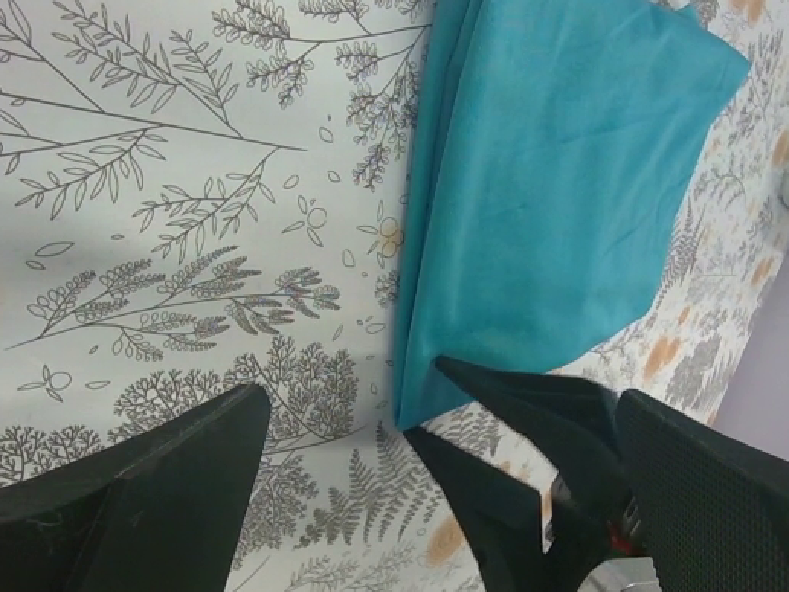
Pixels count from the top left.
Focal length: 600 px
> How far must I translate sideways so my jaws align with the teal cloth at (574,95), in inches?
2.4 inches right
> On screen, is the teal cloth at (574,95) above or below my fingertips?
above
